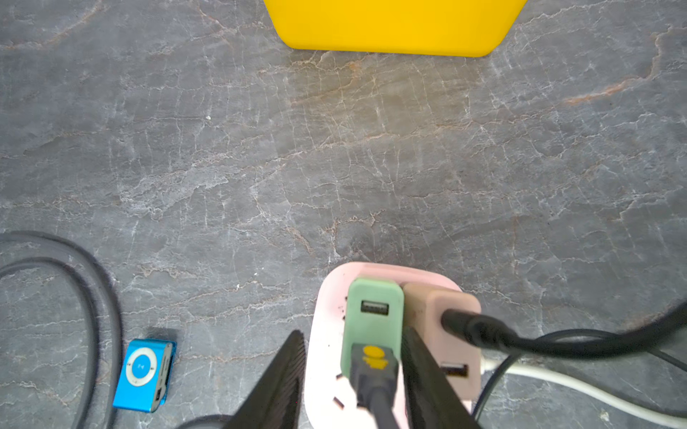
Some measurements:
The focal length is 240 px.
If a background remover erased everything farther away than the nearer of the pink power strip and the green USB adapter, would the pink power strip survive? no
Is it false that the green USB adapter is closer to the camera than the pink power strip? no
